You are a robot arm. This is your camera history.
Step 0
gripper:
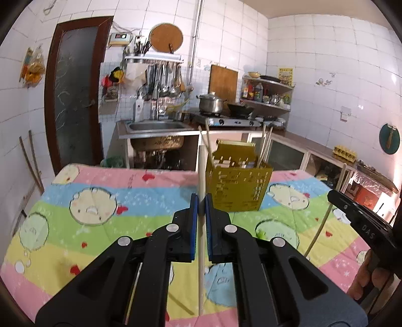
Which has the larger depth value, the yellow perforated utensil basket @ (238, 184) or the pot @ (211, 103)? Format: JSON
{"answer": "pot"}
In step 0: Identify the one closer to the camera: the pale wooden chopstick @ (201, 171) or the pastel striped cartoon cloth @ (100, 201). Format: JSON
{"answer": "pale wooden chopstick"}
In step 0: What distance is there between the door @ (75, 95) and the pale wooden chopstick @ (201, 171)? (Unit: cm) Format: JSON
{"answer_cm": 161.8}
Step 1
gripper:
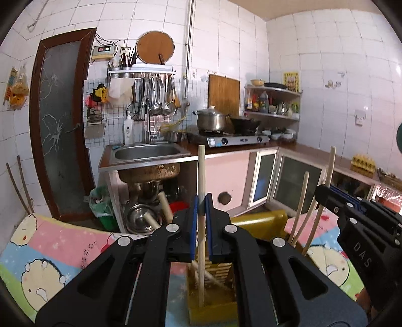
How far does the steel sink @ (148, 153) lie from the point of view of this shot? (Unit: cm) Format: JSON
{"answer_cm": 102.6}
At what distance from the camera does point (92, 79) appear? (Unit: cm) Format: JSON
{"answer_cm": 94.5}
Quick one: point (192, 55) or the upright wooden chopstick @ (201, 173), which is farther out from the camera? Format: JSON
{"answer": "point (192, 55)"}
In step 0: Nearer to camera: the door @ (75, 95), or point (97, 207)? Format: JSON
{"answer": "point (97, 207)"}
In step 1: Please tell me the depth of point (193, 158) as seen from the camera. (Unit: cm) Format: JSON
{"answer_cm": 97.1}
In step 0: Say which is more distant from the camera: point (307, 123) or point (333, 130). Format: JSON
{"answer": "point (307, 123)"}
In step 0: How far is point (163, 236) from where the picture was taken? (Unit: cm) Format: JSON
{"answer_cm": 6.8}
